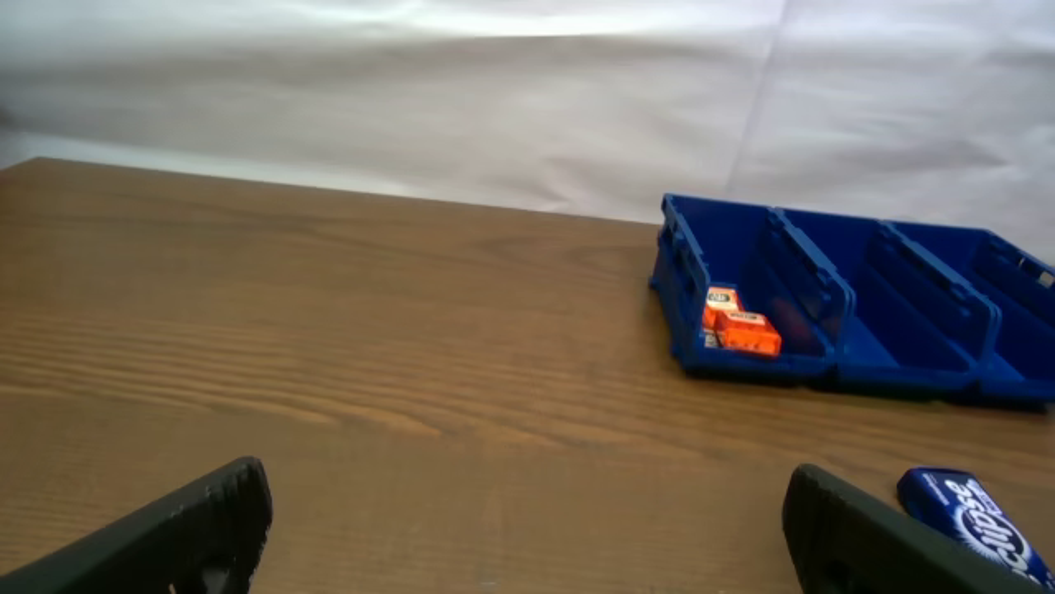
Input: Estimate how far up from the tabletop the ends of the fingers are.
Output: ~16 centimeters.
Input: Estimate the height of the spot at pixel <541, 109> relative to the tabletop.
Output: ~11 centimeters.
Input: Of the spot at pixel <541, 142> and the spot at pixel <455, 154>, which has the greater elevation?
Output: The spot at pixel <541, 142>.
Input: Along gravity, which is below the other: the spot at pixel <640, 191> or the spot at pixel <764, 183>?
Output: The spot at pixel <640, 191>.
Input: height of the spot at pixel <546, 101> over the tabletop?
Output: ~12 centimeters.
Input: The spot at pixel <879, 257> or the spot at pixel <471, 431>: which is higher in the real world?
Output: The spot at pixel <879, 257>.
